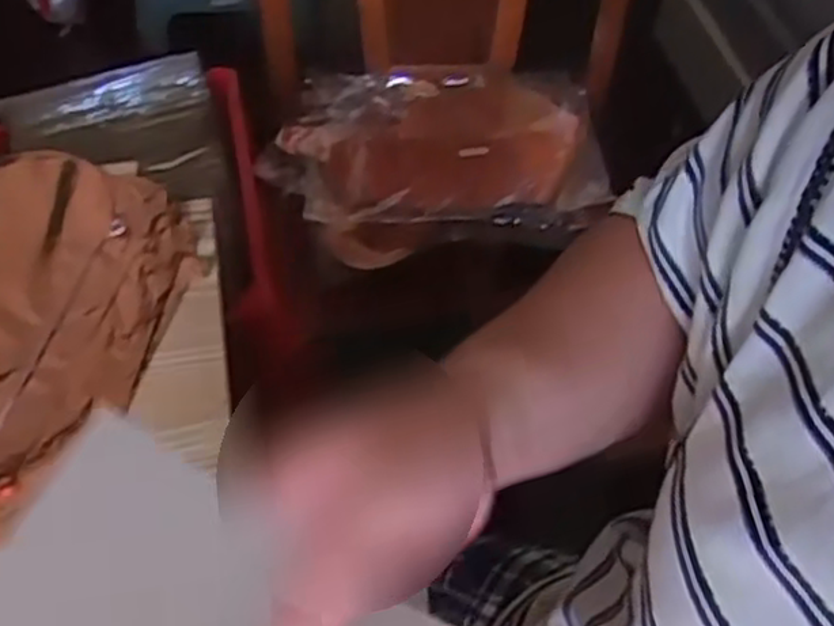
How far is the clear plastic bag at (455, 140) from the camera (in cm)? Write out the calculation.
Edge pixels: (258, 159), (607, 173)
True size ≈ 37.2 cm
Size in the image = √((607 - 258)² + (173 - 159)²) = 349 px
Focal length ≈ 910 px
Depth = focal length · true size / size in the image = 910 · 37.2 / 349 = 97.0 cm
